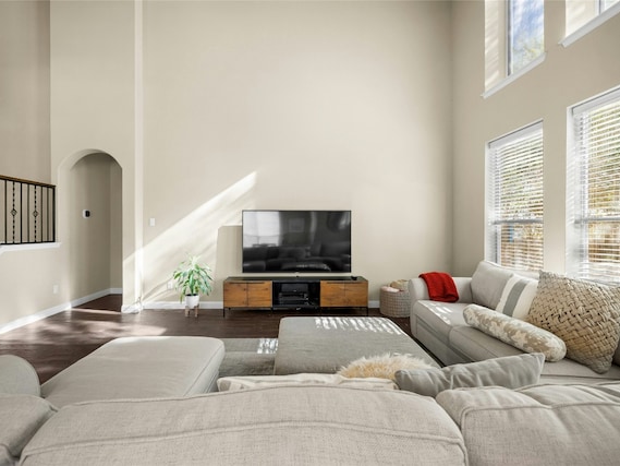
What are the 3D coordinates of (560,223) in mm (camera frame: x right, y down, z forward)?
(2221, -87, 3107)

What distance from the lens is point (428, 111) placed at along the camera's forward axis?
507cm

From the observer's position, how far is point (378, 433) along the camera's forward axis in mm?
510

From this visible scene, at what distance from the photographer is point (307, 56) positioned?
500 cm

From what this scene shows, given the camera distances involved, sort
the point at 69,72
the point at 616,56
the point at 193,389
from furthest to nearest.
the point at 69,72
the point at 616,56
the point at 193,389

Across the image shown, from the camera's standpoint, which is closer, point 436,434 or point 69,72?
point 436,434

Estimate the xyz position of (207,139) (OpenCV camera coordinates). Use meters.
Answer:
(-1.51, -1.37, 4.91)

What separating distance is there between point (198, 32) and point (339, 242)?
146 inches

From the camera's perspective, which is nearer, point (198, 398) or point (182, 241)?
point (198, 398)

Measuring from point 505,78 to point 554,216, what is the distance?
183 centimetres

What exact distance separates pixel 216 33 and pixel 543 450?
5.73 meters

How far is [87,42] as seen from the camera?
4.67m

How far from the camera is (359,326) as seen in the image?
258cm

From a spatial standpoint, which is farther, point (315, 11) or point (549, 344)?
point (315, 11)

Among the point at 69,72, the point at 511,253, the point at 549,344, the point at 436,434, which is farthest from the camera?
the point at 69,72

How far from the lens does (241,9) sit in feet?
16.2

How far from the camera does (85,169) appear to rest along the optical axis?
5.28 m

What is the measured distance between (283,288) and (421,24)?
4341 mm

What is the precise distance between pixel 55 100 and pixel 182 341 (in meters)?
4.69

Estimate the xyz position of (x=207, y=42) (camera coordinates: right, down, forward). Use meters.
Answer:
(-1.51, -2.80, 4.91)

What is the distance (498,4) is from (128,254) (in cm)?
564

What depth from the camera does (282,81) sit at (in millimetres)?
4976

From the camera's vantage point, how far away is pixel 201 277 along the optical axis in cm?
459
